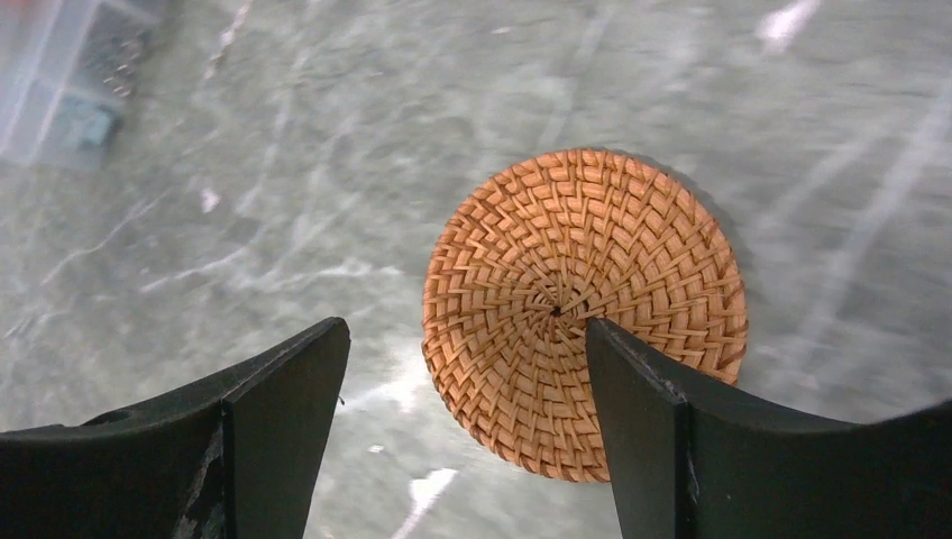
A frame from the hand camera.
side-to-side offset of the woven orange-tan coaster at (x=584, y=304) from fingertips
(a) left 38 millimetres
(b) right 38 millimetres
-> b
